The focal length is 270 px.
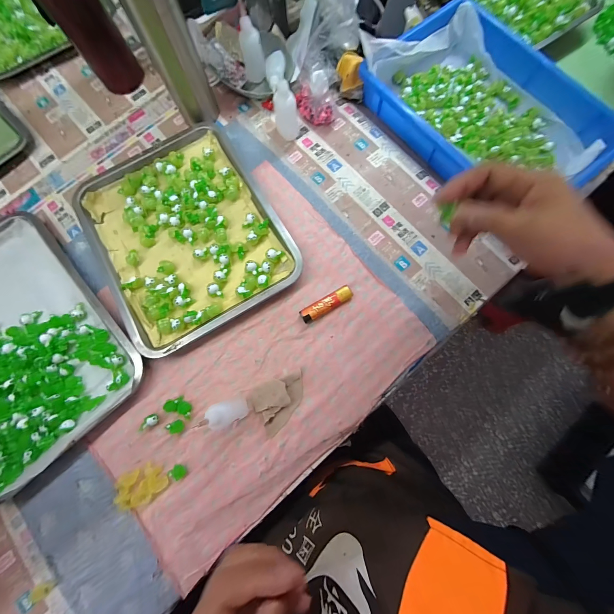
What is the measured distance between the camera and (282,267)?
402 mm

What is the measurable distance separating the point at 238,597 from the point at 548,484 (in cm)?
127.2

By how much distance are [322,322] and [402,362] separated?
0.408 feet

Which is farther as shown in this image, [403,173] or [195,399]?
[403,173]

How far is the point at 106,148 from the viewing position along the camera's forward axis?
46.2cm

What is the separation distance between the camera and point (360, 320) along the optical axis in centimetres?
38.6

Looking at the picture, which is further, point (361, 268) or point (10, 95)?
point (10, 95)

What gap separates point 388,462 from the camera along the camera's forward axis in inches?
17.00

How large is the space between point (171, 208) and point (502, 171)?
1.394ft

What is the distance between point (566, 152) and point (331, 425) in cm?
58.1

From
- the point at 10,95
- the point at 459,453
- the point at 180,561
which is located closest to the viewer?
the point at 180,561

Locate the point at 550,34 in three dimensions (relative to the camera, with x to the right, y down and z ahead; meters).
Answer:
(0.409, -0.458, 0.454)

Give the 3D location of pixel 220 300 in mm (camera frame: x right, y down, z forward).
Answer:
(-127, -10, 398)

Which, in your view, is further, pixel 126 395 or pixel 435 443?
pixel 435 443

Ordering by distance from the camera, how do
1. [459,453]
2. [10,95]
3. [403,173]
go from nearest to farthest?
[403,173], [10,95], [459,453]

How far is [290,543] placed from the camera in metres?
0.333

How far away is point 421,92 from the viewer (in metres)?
0.464

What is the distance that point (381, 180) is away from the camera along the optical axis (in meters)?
0.430

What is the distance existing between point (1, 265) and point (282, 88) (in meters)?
0.513

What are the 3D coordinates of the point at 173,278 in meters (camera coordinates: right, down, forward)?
(-0.195, -0.042, 0.395)

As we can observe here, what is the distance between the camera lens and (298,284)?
15.79 inches

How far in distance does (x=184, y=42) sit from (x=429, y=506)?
0.713 metres

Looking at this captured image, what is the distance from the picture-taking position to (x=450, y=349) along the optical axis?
1071 millimetres
